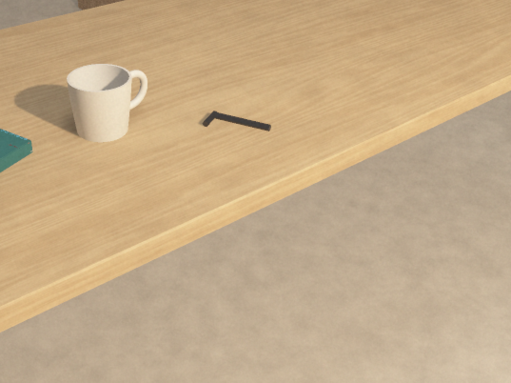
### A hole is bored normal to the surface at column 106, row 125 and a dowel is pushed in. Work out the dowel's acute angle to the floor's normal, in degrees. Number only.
83

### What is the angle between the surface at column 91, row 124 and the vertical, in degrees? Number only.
7

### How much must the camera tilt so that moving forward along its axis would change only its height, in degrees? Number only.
55

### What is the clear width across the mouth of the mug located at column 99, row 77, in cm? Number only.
7.3

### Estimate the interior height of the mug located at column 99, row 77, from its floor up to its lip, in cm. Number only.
6.6

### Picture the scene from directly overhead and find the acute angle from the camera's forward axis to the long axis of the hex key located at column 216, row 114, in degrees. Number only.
72

